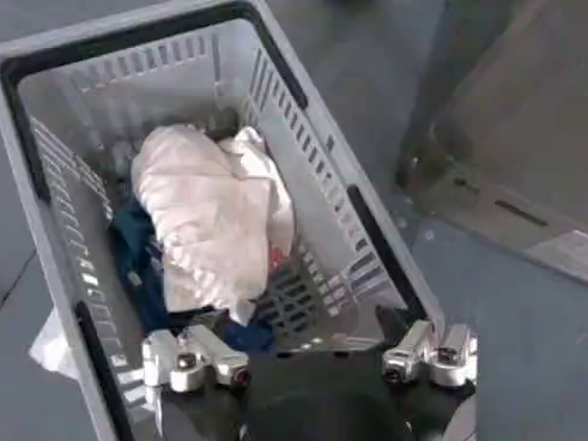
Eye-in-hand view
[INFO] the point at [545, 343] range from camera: 24.8 in.
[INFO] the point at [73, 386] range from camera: 21.1 in.
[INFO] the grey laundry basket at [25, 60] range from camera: 16.1 in.
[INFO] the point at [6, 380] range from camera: 20.7 in.
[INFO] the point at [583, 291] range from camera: 26.4 in.
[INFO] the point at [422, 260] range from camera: 25.7 in.
